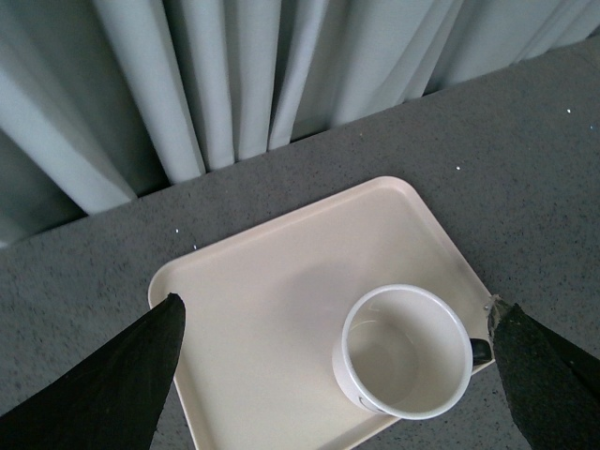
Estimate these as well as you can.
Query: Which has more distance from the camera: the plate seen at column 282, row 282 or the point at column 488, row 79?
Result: The point at column 488, row 79
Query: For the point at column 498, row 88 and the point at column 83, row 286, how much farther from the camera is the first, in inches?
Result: 7.2 inches
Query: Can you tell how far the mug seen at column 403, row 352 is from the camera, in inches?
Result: 13.6 inches
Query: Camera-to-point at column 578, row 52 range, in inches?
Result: 23.6 inches
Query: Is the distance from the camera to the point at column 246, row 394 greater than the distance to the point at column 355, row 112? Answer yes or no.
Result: No
